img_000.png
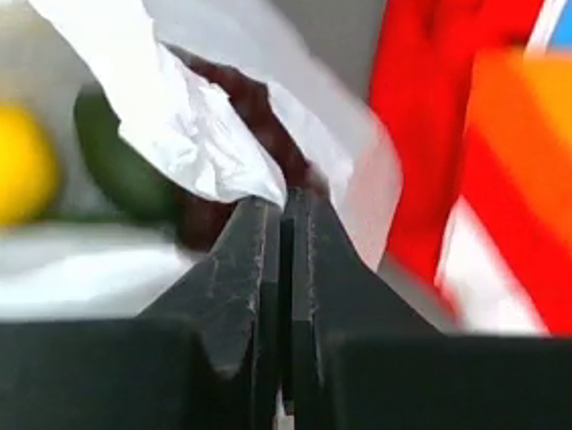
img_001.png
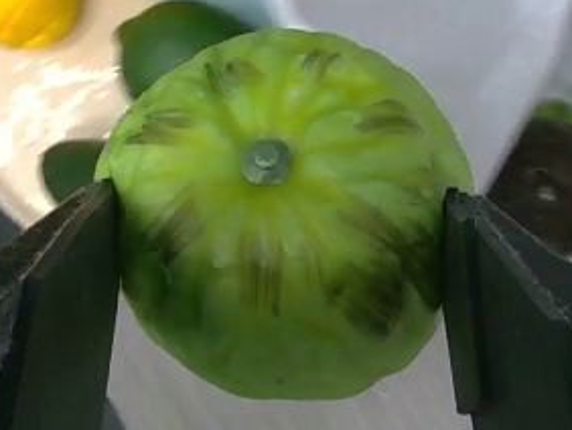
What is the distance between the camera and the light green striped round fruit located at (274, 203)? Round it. approx. 13 cm
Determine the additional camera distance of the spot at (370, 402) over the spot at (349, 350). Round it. approx. 29 cm
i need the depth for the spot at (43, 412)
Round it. approx. 10 cm
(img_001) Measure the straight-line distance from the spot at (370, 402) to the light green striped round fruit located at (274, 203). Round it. approx. 31 cm
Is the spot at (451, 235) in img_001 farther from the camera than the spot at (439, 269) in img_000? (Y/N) N
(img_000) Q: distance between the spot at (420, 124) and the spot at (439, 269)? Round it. approx. 10 cm
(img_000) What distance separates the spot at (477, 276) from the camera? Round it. approx. 39 cm
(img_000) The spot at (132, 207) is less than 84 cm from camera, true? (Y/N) Y
